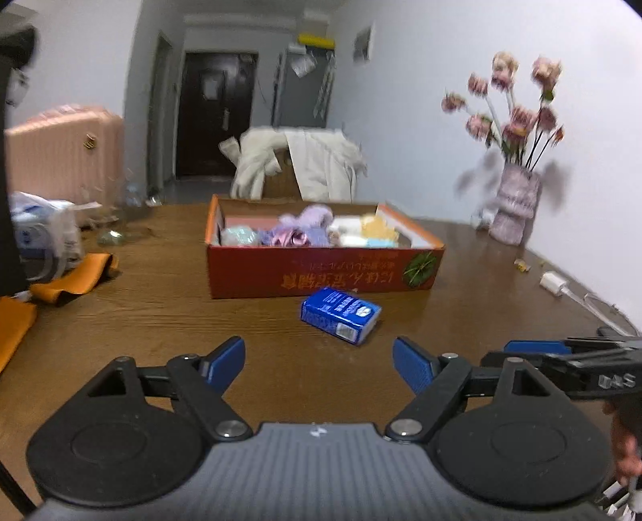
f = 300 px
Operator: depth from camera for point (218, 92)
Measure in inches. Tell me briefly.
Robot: Point (218, 92) sits 150.2 inches from the camera.
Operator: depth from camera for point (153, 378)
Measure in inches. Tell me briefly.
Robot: Point (153, 378) sits 3.4 inches from the camera.
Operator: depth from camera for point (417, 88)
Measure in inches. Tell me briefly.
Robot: Point (417, 88) sits 52.1 inches from the camera.
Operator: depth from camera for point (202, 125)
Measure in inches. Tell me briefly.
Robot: Point (202, 125) sits 157.1 inches from the camera.
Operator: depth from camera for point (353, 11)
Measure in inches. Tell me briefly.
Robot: Point (353, 11) sits 80.6 inches from the camera.
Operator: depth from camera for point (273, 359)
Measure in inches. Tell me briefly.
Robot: Point (273, 359) sits 10.7 inches from the camera.
